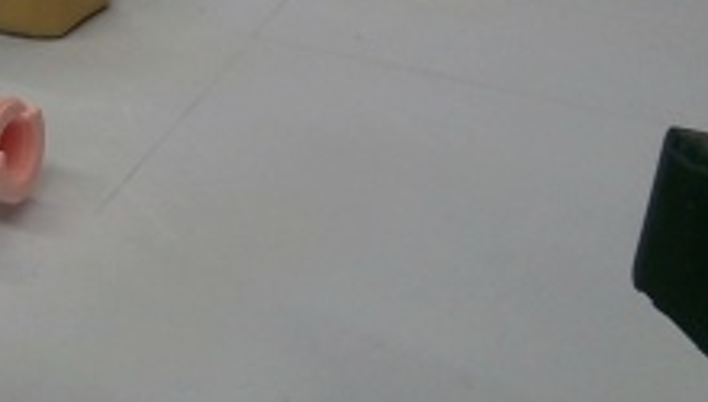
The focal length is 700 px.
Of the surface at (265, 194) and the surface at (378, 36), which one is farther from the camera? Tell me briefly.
The surface at (378, 36), by depth.
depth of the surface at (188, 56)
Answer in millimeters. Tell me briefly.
About 288 mm from the camera.
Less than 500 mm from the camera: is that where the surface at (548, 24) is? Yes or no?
Yes.
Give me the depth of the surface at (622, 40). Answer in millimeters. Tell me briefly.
Roughly 351 mm from the viewpoint.
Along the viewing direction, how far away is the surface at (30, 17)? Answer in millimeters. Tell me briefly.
Estimated at 274 mm.
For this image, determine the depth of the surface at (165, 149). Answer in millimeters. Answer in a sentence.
That's 236 mm.
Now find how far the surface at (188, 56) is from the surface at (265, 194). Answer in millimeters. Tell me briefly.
About 96 mm, straight-line.
